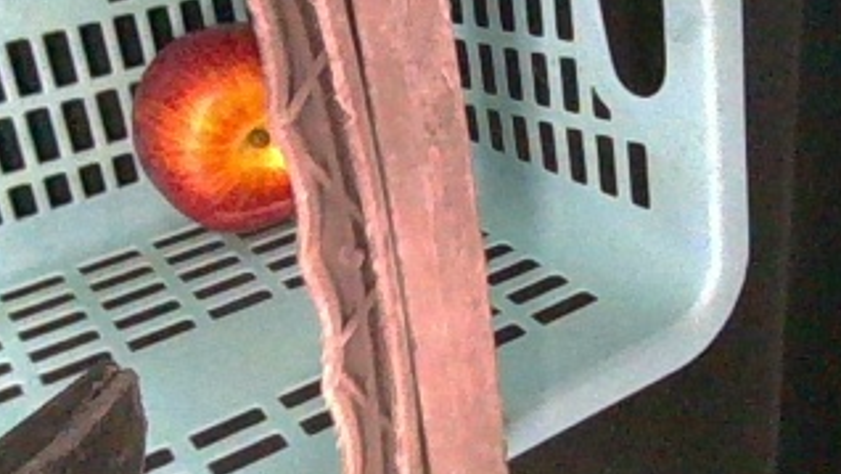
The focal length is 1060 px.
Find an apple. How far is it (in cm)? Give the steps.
Location: (210, 154)
Opposite edges: (182, 37), (228, 231)
Apparent size = sqrt((228 - 182)^2 + (231 - 37)^2) = 199 px
Actual size: about 7.6 cm
Depth = focal length * actual size / apparent size = 1060 * 7.6 / 199 = 40.5 cm
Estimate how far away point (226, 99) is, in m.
0.40
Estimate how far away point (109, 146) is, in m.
0.42
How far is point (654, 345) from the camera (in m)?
0.35
